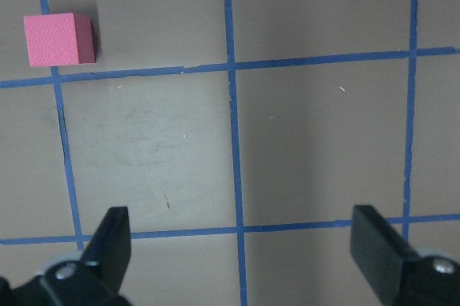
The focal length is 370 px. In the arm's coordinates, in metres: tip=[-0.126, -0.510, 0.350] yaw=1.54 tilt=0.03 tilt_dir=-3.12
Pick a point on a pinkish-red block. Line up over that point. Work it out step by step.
Pinkish-red block: pixel (58, 38)
Where the gripper would land: (228, 104)
Error right in the picture ~ -0.200 m
Error up in the picture ~ 0.091 m
Picture right, in the arm's axes = (cos(yaw), sin(yaw)) = (cos(1.54), sin(1.54)) = (0.031, 1.000)
Picture up, in the arm's axes = (-sin(yaw), cos(yaw)) = (-1.000, 0.031)
Move = error right * picture right + error up * picture up = -0.200 * (0.031, 1.000) + 0.091 * (-1.000, 0.031) = (-0.097, -0.197) m
Target = tip + move = (-0.126, -0.510) + (-0.097, -0.197) = (-0.223, -0.707) m
Length of the move = sqrt((-0.097)**2 + (-0.197)**2) = 0.220 m
Lined up before moving (within 0.02 m)? 0.220 >= 0.02, so no
